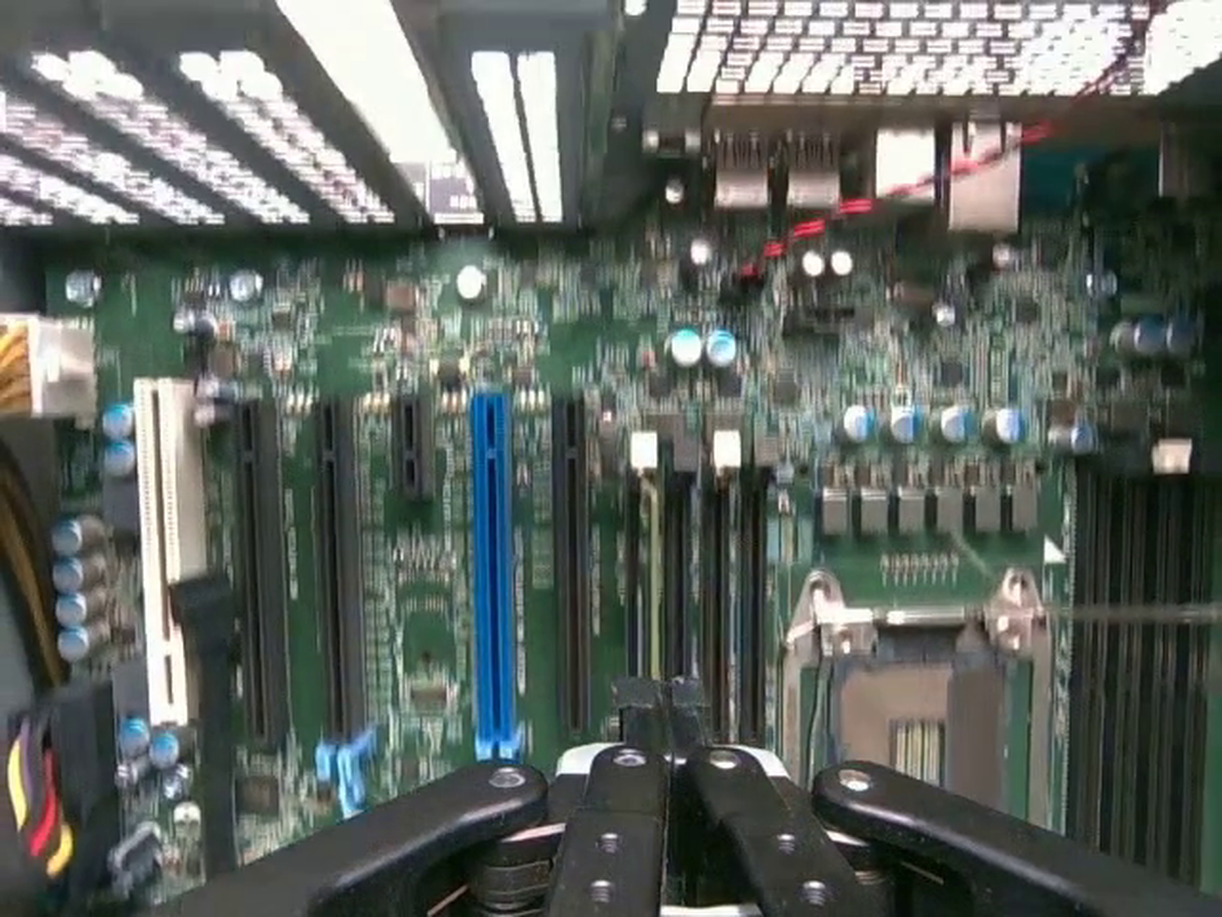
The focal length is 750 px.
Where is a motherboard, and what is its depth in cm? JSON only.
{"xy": [489, 476], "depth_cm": 19.5}
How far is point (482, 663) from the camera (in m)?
0.198
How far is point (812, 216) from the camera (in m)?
0.193
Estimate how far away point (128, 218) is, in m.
0.180
